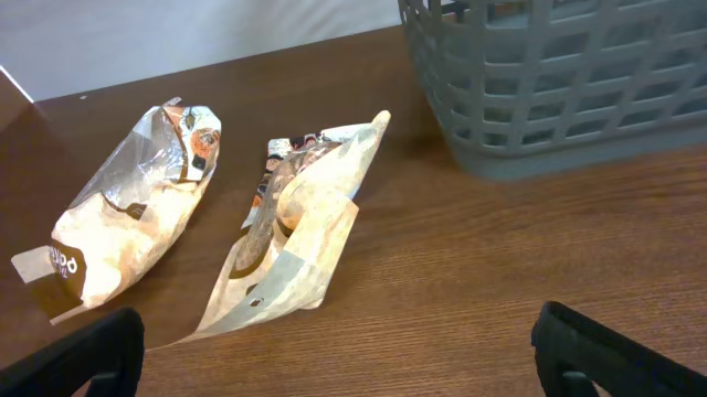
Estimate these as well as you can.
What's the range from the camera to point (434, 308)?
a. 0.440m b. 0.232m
b. 0.232m
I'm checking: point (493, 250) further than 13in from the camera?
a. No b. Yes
a. No
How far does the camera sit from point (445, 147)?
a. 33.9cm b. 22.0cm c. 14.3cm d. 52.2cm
a. 33.9cm
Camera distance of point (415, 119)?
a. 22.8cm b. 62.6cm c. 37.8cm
c. 37.8cm
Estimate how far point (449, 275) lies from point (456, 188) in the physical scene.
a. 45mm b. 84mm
b. 84mm
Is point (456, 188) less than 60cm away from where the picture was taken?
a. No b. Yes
b. Yes
